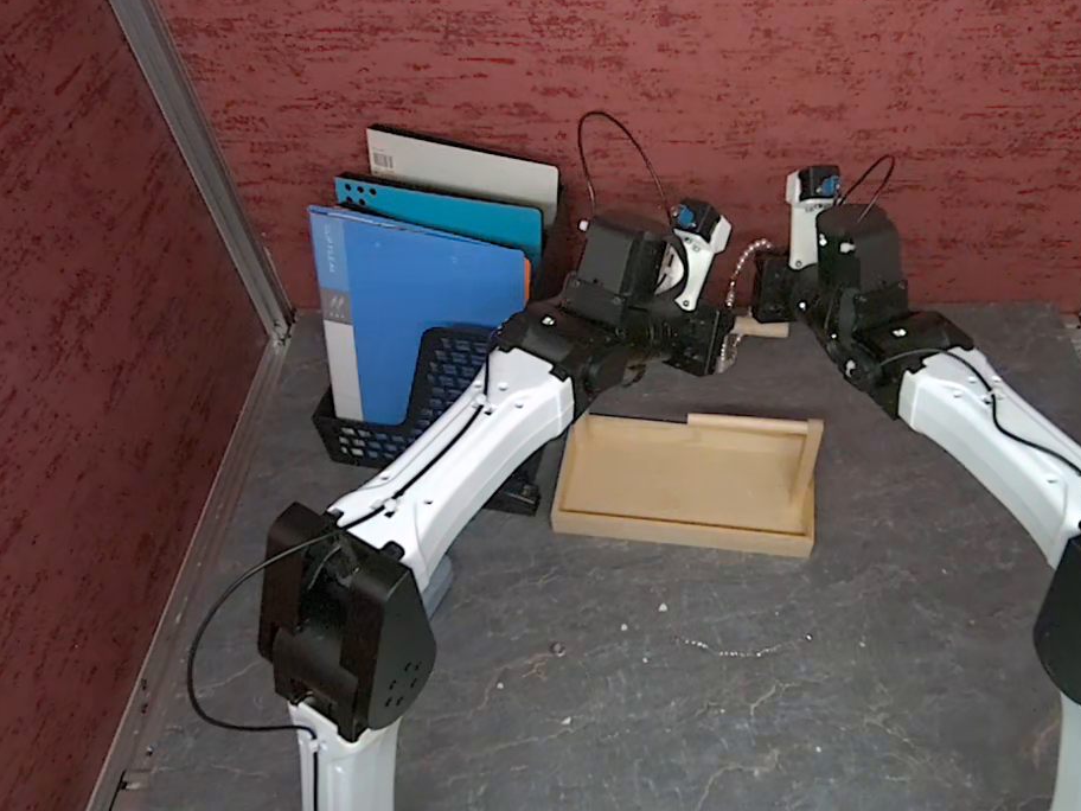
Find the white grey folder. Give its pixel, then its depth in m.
(395, 155), 1.011 m
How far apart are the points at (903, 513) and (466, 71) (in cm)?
72.5
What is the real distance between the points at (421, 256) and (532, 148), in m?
0.23
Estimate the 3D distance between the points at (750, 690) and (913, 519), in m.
0.29
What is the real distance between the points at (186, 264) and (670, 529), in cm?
66.6
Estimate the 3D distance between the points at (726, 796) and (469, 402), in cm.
49.8
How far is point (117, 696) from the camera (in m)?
0.91
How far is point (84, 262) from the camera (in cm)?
84.8
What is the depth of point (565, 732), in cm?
86.6
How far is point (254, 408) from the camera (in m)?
1.20
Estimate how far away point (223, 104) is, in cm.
101.4
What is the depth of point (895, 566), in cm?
98.4
